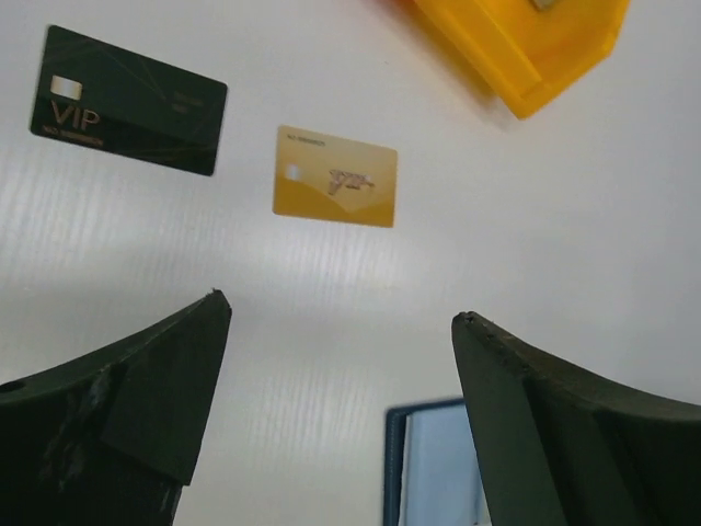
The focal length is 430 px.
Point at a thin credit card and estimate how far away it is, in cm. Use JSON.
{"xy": [111, 99], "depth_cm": 21.4}
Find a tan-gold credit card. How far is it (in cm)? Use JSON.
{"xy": [332, 178], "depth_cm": 27.2}
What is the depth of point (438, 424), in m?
0.31
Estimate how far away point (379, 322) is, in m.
0.29
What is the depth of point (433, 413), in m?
0.30
